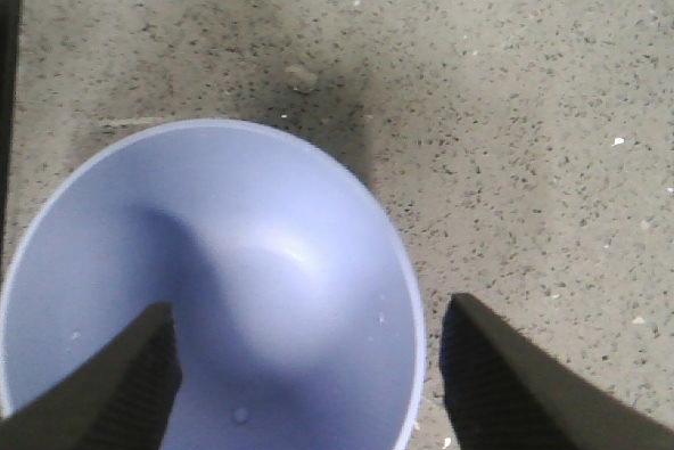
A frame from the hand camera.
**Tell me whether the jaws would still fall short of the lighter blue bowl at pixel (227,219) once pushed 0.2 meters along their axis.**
no

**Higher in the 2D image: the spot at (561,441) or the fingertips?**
In the 2D image, the fingertips appear higher than the spot at (561,441).

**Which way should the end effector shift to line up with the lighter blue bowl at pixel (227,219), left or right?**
Confirmed: left.

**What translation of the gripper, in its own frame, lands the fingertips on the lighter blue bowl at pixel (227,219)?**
Go 0.038 meters left, 0.031 meters down and 0.134 meters forward.

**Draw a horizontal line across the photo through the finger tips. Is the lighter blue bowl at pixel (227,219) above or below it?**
The lighter blue bowl at pixel (227,219) appears above the finger tips in the photo.

